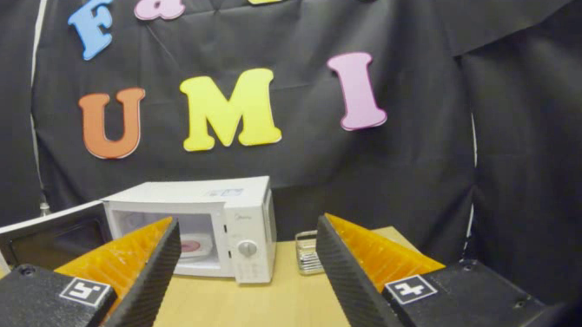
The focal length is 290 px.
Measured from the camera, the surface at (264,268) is 61 cm away.
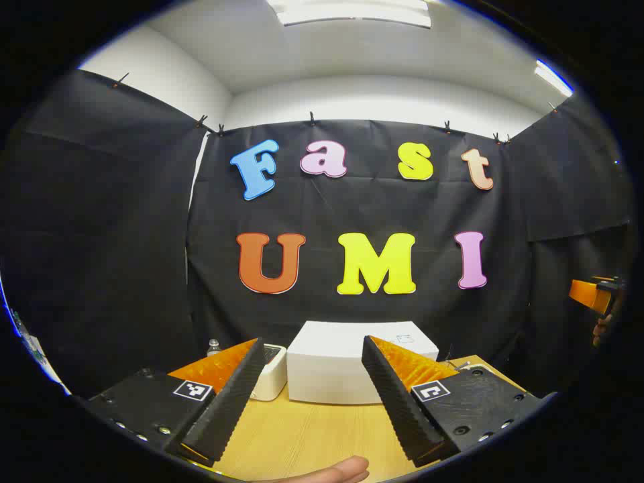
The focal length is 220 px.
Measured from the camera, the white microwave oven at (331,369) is 43 cm away.
